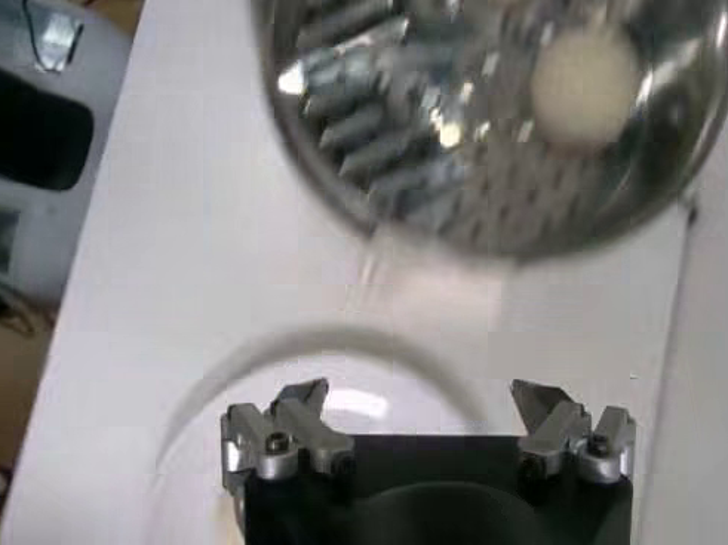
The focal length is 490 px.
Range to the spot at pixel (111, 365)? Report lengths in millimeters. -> Around 446 mm.
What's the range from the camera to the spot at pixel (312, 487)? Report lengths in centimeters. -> Depth: 14.0 cm.
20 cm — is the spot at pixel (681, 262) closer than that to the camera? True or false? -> false
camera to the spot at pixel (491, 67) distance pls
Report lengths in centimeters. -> About 34.0 cm.
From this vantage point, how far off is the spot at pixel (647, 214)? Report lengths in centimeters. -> Somewhere near 28.3 cm.
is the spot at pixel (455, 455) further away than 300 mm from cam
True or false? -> false
